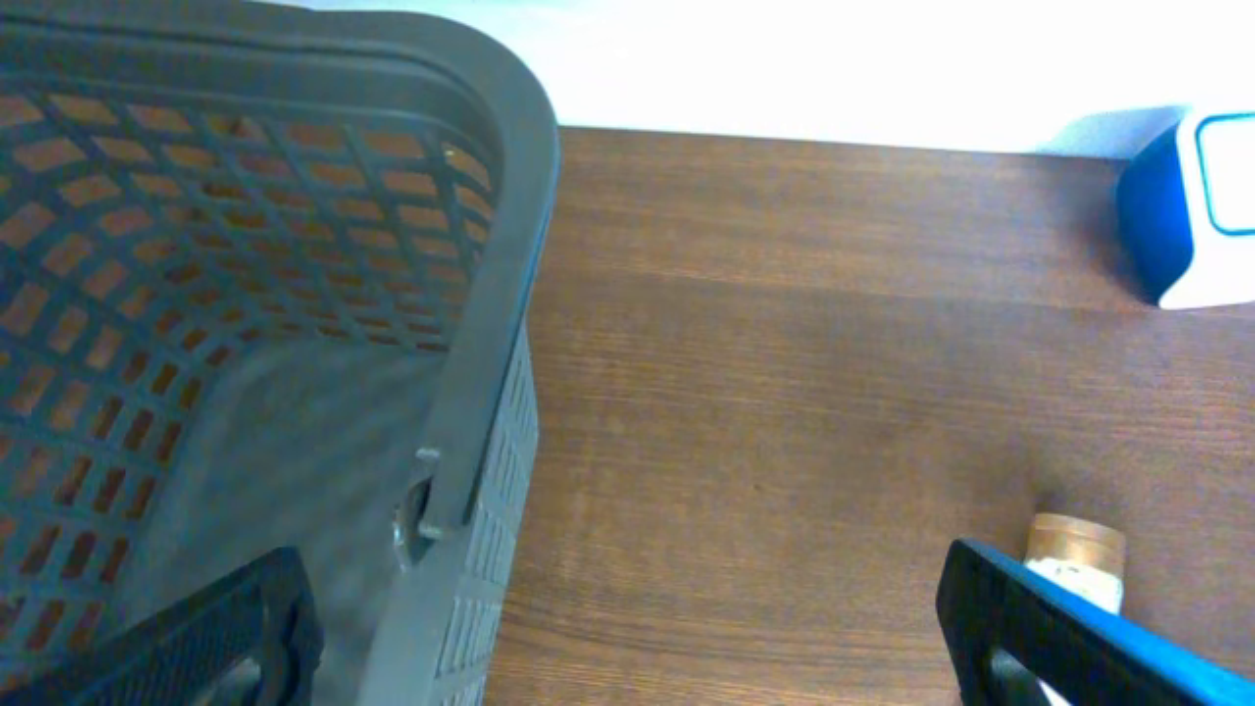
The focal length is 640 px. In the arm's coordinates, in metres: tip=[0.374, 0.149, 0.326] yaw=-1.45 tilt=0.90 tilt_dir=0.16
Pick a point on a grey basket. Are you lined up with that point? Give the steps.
Grey basket: at (328, 340)
Spot straight below the gripper: (651, 636)
Gap right in the image ≈ -0.237 m
Gap up in the image ≈ 0.199 m
Image right, in the arm's axes = (cos(yaw), sin(yaw)) = (cos(-1.45), sin(-1.45)) = (0.121, -0.993)
Image up, in the arm's axes = (-sin(yaw), cos(yaw)) = (0.993, 0.121)
Move = gap right · image right + gap up · image up = -0.237 · (0.121, -0.993) + 0.199 · (0.993, 0.121) = (0.169, 0.259) m
New position = tip + move = (0.374, 0.149) + (0.169, 0.259) = (0.543, 0.408) m
Distance to move = √(0.169² + 0.259²) = 0.309 m
Lined up (within 0.02 m)? 0.309 ≥ 0.02, so no
